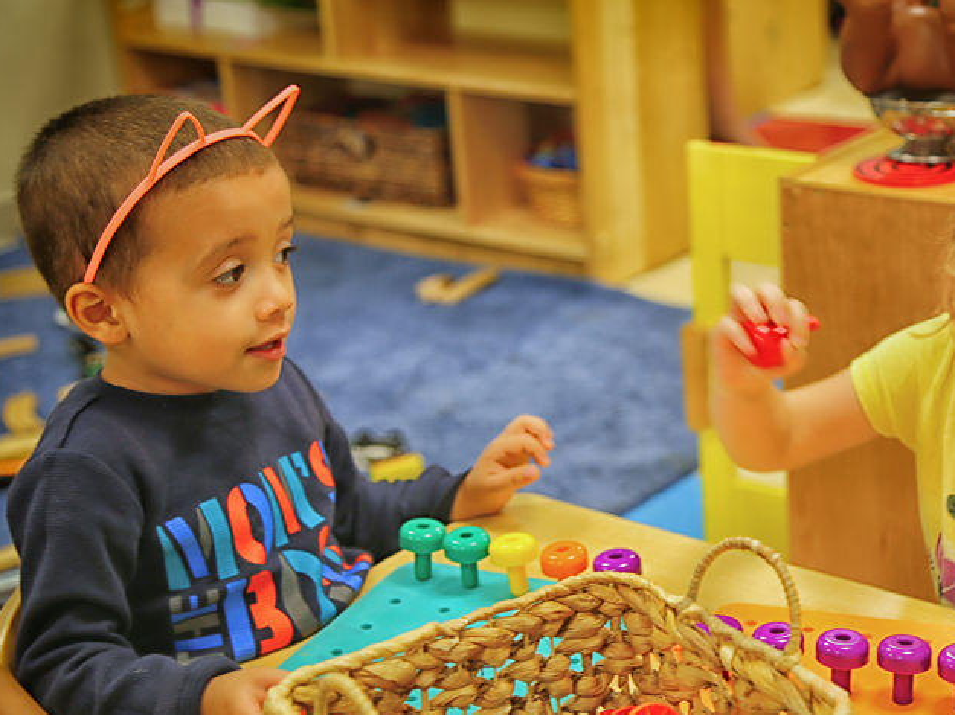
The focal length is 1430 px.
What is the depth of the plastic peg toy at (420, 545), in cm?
104.9
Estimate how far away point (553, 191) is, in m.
3.189
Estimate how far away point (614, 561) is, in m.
0.985
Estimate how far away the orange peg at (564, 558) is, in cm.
102.5
